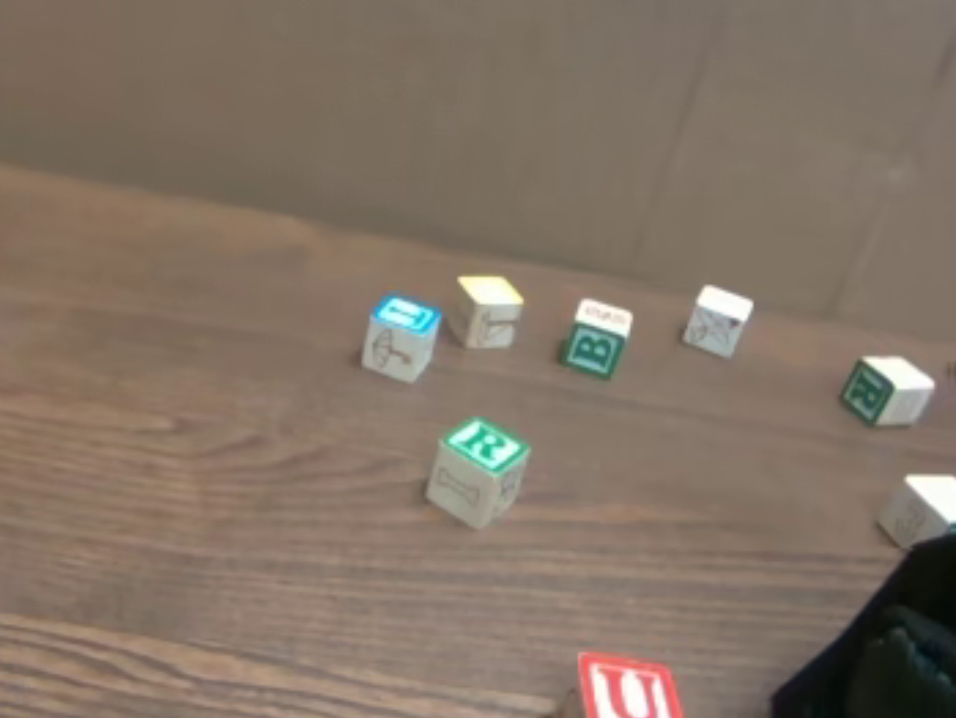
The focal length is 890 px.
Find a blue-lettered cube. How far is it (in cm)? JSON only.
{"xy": [401, 322], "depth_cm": 45.0}
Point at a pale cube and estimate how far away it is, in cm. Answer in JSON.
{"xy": [480, 450], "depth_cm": 37.0}
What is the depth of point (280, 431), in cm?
40.6
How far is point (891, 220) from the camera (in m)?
0.590
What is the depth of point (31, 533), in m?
0.327
